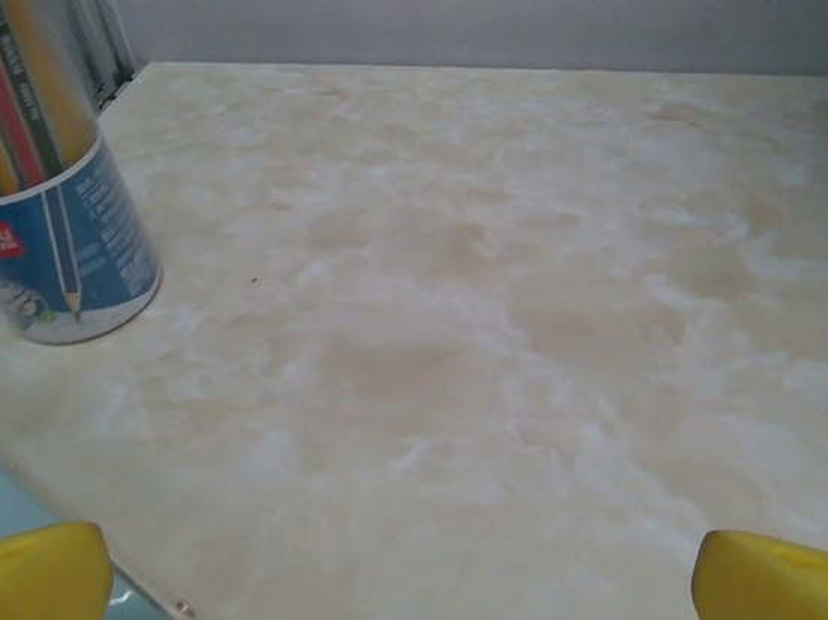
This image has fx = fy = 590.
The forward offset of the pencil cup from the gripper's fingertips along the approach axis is 131mm.
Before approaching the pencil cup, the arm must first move 127mm to the left and 26mm up.
